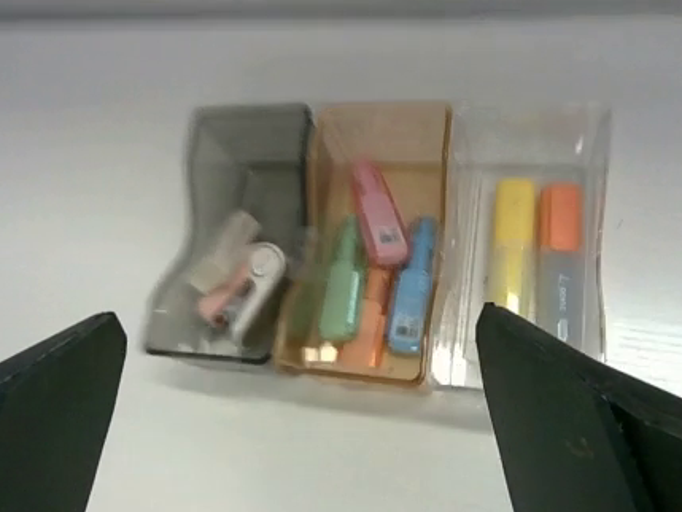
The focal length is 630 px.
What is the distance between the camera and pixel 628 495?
0.257 ft

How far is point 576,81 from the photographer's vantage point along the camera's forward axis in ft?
1.40

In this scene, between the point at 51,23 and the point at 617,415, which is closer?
the point at 617,415

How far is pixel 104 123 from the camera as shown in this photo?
1.719 feet

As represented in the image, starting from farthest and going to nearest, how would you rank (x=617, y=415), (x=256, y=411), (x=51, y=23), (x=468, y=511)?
(x=51, y=23), (x=256, y=411), (x=468, y=511), (x=617, y=415)

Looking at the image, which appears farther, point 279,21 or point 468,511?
point 279,21

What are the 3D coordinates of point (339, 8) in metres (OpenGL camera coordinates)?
(-0.002, 0.206, -0.520)

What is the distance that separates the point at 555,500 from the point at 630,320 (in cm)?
29.0

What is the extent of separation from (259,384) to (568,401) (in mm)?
324

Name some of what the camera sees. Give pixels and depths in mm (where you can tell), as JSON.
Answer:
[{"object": "erasers", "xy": [239, 285], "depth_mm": 402}, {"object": "clear bin", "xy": [592, 174]}, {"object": "orange bin", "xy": [377, 131], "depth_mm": 389}]

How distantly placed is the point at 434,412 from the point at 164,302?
17.4 centimetres

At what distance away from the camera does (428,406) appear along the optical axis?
0.37 metres

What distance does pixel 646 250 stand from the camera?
1.230 ft

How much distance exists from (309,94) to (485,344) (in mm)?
371

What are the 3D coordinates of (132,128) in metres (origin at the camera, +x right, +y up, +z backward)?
(-0.173, 0.106, -0.514)

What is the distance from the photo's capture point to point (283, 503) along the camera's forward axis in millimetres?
373

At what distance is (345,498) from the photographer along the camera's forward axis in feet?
1.20

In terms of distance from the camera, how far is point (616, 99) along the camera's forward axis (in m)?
0.42
